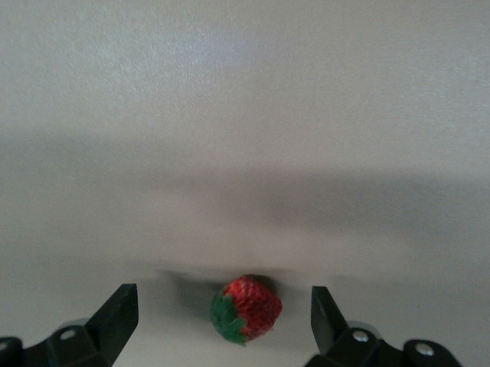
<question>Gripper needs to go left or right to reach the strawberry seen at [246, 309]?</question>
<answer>right</answer>
